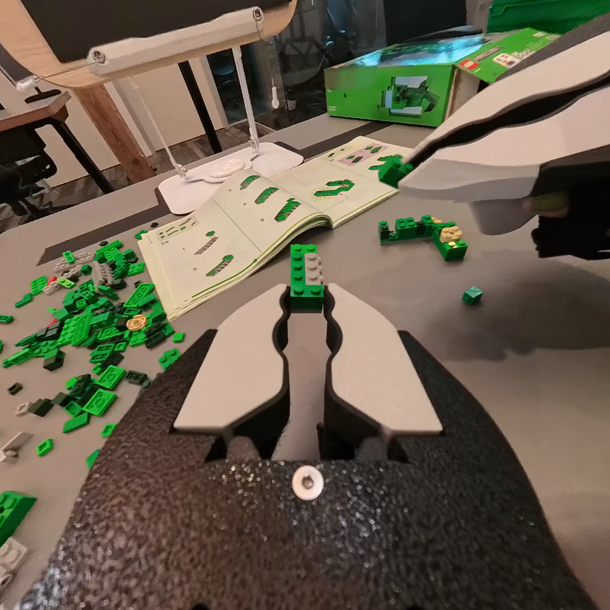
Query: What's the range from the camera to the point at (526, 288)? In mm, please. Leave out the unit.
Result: 192
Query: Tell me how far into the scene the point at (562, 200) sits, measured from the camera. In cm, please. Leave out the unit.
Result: 11
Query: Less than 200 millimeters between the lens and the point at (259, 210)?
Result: No
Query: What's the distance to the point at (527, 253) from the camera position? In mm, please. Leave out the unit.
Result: 214
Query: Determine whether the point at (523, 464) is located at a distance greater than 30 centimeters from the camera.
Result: No
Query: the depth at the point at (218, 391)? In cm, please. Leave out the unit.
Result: 7
